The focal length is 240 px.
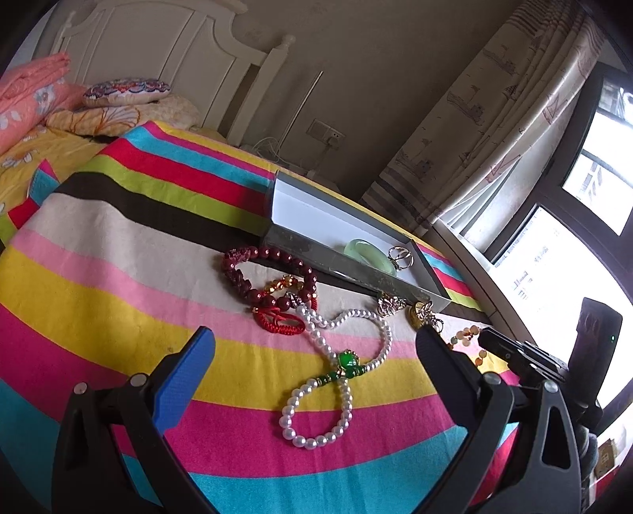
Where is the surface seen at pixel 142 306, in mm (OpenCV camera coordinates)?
(-111, 30, 126)

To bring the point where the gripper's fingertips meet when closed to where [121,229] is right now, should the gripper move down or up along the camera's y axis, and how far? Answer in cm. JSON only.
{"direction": "up", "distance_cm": 6.0}

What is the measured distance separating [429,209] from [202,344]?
0.818m

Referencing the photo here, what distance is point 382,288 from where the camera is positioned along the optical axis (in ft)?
0.943

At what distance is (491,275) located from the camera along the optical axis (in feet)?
1.927

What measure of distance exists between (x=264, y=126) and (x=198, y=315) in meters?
1.076

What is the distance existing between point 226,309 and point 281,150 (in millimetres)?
1072

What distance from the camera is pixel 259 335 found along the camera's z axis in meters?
0.164

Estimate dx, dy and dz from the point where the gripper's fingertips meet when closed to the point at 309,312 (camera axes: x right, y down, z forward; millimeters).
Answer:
(-5, 8, 61)

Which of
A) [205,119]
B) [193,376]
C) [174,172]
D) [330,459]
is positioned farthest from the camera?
[205,119]

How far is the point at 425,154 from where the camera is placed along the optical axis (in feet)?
2.753

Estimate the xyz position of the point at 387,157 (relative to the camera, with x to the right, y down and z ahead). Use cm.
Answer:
(37.7, -53.7, 115.9)

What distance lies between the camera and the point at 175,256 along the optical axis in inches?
6.80

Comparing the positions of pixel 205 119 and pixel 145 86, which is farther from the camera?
pixel 205 119

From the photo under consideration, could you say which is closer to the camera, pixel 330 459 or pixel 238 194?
pixel 330 459

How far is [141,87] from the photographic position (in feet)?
1.698

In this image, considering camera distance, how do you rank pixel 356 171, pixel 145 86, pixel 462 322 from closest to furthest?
pixel 462 322, pixel 145 86, pixel 356 171

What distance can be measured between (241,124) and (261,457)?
1.130 m

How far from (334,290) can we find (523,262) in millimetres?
1089

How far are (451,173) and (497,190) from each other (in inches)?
8.66

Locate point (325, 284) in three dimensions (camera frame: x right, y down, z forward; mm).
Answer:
(10, 26, 252)

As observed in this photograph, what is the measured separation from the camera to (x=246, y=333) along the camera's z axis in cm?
16.0

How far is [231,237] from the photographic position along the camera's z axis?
9.02 inches

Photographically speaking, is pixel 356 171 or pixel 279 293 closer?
pixel 279 293

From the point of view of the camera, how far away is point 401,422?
15.9cm

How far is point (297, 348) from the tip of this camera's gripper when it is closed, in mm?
54

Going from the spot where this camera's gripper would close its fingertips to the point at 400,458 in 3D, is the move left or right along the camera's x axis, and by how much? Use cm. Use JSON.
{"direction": "right", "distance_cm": 6.5}
